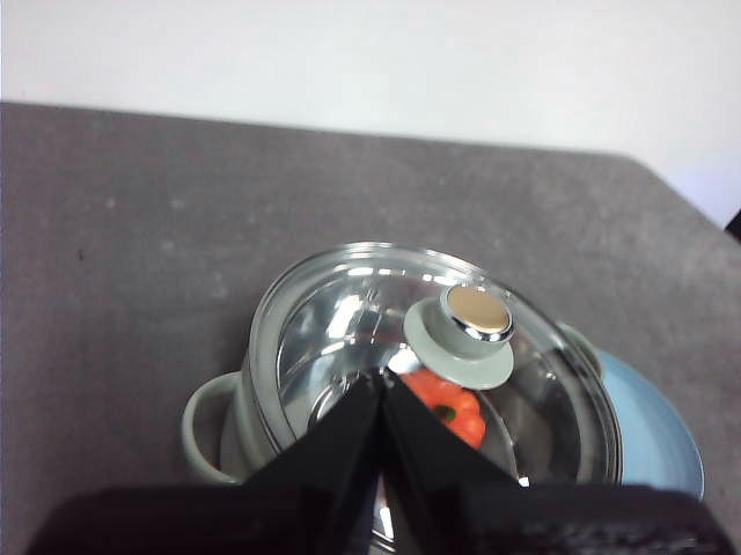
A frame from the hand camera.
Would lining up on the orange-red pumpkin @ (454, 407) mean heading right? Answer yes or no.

Yes.

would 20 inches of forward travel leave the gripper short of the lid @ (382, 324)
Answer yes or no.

No.

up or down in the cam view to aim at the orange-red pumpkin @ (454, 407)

Camera frame says down.

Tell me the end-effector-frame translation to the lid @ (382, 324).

You'd move 0.1 inches right, 4.2 inches down and 10.2 inches forward.

